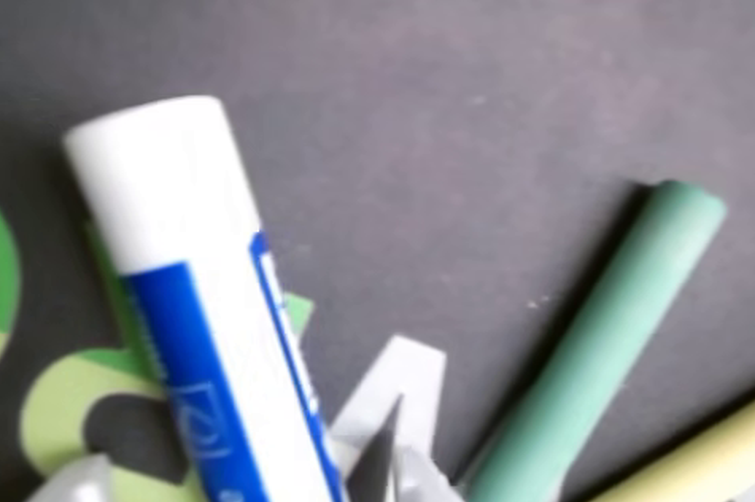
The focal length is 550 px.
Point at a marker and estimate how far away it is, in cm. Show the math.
Pixel: (158, 166)
Edge pixels: (162, 379), (289, 328)
Span in the image = sqrt((289 - 162)^2 + (379 - 328)^2) = 137 px
True span ≈ 1.6 cm
Depth = focal length * true span / span in the image = 550 * 1.6 / 137 = 6.4 cm
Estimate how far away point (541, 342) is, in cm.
8.9
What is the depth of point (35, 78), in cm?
7.4
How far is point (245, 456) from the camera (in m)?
0.066
